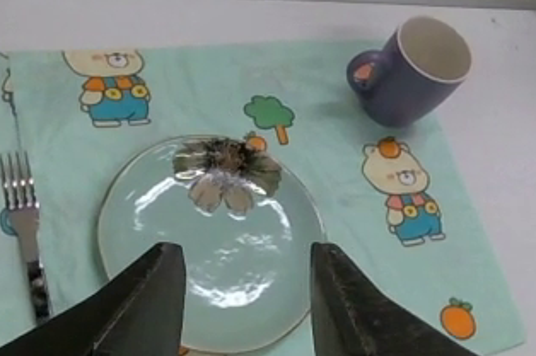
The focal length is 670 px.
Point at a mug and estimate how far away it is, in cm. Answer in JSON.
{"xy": [403, 79], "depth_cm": 63.5}
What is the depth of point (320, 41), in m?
0.732
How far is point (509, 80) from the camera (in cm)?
80.4
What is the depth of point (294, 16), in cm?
73.7
